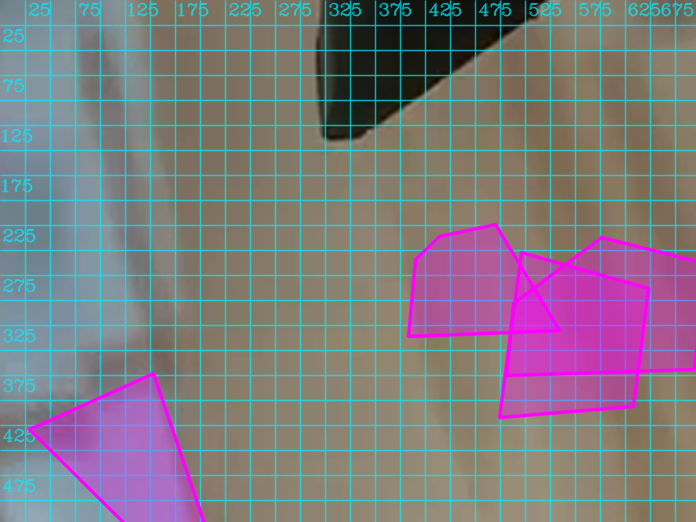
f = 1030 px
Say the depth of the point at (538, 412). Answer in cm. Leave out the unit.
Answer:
19.1
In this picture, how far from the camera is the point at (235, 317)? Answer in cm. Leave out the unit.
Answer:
17.2
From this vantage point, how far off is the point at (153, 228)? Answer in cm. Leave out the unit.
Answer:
16.7
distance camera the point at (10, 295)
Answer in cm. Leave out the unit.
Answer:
15.8
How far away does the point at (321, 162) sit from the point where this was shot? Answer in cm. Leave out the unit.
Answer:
17.7
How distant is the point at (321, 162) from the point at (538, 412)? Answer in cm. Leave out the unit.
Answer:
6.1
